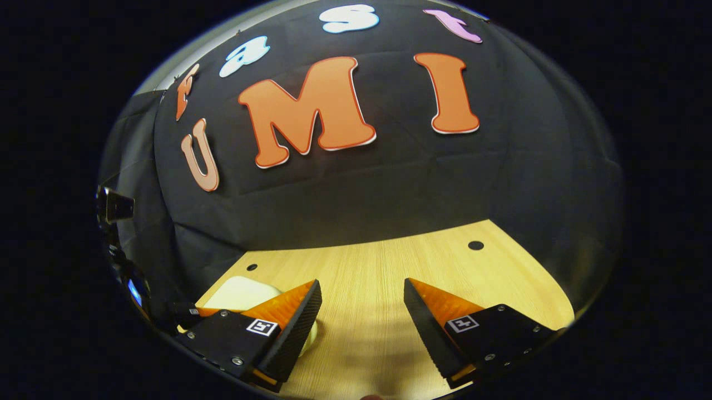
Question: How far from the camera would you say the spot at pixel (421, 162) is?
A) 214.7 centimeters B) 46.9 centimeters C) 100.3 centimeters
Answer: B)

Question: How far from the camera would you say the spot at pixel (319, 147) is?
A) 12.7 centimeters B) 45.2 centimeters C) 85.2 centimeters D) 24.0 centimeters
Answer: B)

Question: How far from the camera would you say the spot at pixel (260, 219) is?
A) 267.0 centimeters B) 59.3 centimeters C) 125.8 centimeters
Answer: B)

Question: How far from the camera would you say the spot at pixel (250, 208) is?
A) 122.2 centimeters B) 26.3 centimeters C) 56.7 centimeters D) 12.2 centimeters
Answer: C)

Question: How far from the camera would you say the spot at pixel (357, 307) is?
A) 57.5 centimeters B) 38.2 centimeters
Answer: B)

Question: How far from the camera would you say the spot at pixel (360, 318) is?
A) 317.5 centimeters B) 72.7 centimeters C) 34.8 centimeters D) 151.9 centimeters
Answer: C)

